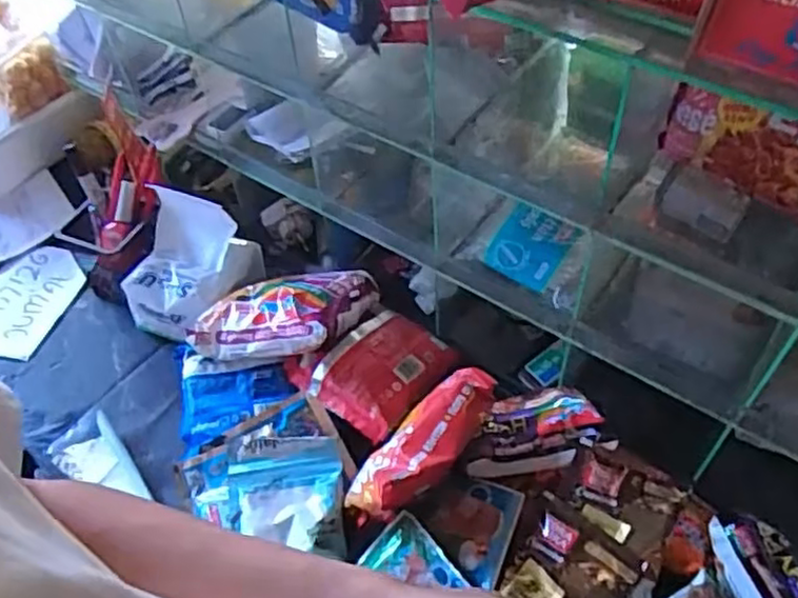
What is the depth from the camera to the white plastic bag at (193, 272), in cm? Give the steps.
Opposite edges: (212, 202), (171, 340)
Physical size parallel to the image plane ≈ 14.2 cm
Apparent size = √((212 - 171)² + (340 - 202)²) = 144 px
Focal length ≈ 700 px
Depth = focal length × physical size / apparent size = 700 × 14.2 / 144 = 69.0 cm
